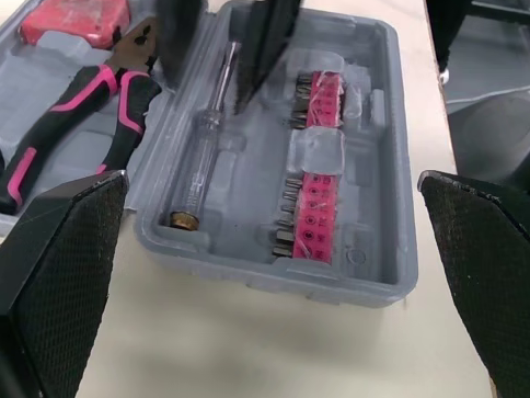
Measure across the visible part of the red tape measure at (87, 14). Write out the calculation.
Real span ~ 6.2 cm
Opposite edges: (32, 11), (129, 18)
Apparent span = sqrt((129 - 32)**2 + (18 - 11)**2) = 97 px
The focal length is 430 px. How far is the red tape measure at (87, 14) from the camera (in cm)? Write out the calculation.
Depth = focal length * real span / apparent span = 430 * 6.2 / 97 = 27.5 cm
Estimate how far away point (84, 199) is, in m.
0.08
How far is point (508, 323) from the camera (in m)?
0.07
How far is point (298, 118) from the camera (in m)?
0.24
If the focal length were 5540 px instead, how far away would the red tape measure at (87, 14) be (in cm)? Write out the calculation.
Depth = focal length * real span / apparent span = 5540 * 6.2 / 97 = 354.1 cm
